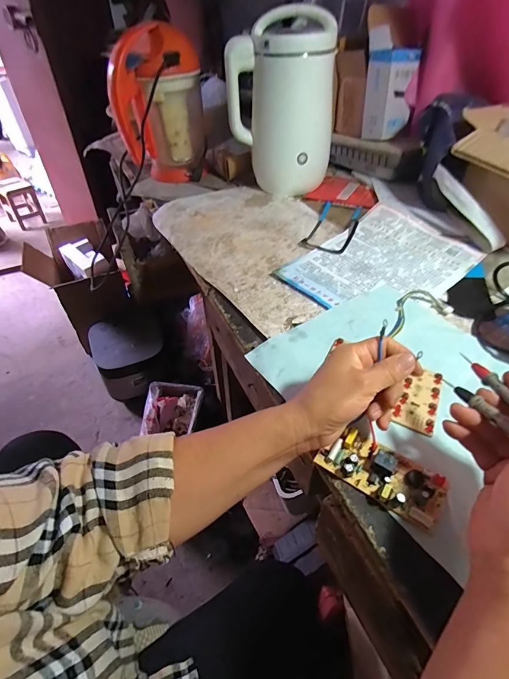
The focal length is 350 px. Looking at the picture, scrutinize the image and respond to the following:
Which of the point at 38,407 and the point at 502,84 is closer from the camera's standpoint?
the point at 502,84

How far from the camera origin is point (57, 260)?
1403mm

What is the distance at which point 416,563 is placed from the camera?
0.918ft

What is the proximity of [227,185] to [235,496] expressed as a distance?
75.4cm

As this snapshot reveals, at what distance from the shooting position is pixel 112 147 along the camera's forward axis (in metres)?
1.09

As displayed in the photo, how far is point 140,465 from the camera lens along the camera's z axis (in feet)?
0.96

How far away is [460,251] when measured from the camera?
57.5 cm

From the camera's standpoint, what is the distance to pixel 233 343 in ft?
2.13

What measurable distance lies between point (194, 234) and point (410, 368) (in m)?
0.48

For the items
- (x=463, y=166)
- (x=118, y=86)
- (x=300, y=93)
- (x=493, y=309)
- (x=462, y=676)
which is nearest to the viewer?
(x=462, y=676)

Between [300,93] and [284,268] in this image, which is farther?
[300,93]

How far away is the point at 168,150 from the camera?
2.835ft

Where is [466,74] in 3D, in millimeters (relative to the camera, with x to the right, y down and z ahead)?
(405, -506, 665)

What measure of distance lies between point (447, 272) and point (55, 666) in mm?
614

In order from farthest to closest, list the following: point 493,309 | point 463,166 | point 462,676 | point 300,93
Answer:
1. point 300,93
2. point 463,166
3. point 493,309
4. point 462,676

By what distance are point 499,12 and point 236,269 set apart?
624 mm

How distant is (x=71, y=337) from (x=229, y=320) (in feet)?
4.53

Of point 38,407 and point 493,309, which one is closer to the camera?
point 493,309

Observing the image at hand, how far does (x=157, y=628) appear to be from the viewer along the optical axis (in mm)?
528

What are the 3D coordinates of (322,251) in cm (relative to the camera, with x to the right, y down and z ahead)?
(11.7, -15.2, 60.0)

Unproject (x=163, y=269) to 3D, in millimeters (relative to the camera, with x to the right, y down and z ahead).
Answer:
(-208, -160, 796)

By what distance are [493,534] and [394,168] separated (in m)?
0.76

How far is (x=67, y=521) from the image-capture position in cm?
25.2
